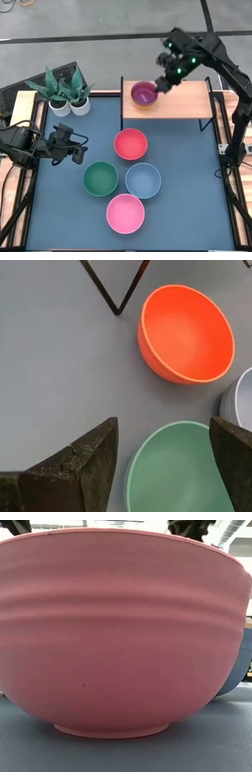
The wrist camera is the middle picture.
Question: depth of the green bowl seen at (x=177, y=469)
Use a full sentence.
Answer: The green bowl seen at (x=177, y=469) lies at roughly 30.2 cm from the camera.

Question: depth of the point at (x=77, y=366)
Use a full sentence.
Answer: The point at (x=77, y=366) lies at roughly 31.9 cm from the camera.

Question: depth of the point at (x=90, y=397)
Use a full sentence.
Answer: The point at (x=90, y=397) lies at roughly 31.2 cm from the camera.

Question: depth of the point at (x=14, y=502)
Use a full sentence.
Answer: The point at (x=14, y=502) lies at roughly 3.7 cm from the camera.

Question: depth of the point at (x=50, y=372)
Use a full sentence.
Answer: The point at (x=50, y=372) lies at roughly 30.5 cm from the camera.

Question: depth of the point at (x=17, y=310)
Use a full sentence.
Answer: The point at (x=17, y=310) lies at roughly 31.6 cm from the camera.

